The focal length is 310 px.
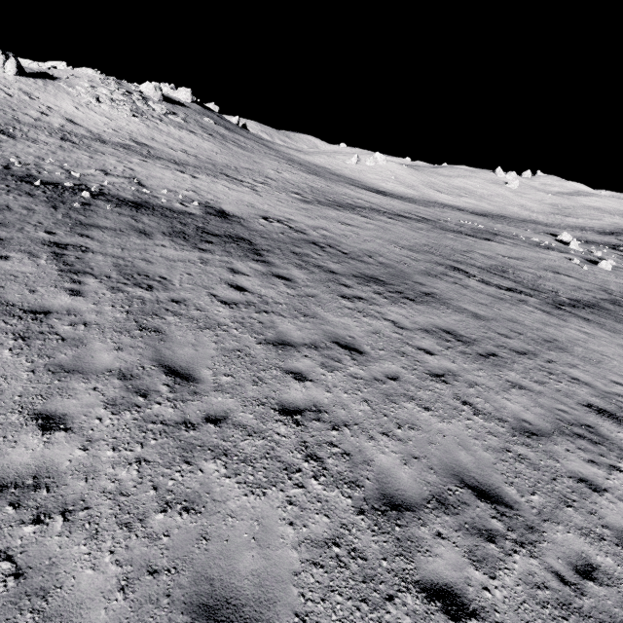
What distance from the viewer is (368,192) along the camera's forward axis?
43.0 metres

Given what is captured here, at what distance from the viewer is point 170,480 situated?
4.23 meters

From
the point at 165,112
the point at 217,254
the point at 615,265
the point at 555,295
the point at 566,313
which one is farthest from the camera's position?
the point at 165,112

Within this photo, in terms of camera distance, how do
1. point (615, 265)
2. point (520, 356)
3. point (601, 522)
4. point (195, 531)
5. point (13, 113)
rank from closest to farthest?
point (195, 531)
point (601, 522)
point (520, 356)
point (13, 113)
point (615, 265)

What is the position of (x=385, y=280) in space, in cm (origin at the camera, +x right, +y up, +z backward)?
(316, 130, -1323)

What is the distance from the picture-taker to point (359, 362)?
25.0ft

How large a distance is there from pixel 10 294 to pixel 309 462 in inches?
296

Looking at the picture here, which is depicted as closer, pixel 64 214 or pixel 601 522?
pixel 601 522

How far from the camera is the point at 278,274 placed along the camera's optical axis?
448 inches

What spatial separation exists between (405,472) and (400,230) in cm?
2139

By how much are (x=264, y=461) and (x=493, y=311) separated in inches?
457

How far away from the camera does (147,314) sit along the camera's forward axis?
743 cm

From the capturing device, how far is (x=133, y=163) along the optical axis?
23266 millimetres

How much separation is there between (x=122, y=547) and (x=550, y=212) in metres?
101

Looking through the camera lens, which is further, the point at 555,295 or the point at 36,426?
the point at 555,295

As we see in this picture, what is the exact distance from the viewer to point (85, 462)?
4.19 meters

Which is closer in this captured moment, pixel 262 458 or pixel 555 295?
pixel 262 458

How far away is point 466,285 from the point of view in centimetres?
1509

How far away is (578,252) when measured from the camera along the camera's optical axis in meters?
33.7

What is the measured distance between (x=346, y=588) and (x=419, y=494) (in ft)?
5.95

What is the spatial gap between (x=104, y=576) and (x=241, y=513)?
1498 mm

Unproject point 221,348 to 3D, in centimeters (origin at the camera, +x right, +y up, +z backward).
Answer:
(-200, -83, -691)

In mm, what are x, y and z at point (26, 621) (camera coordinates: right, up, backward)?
(-2621, -2854, -2867)
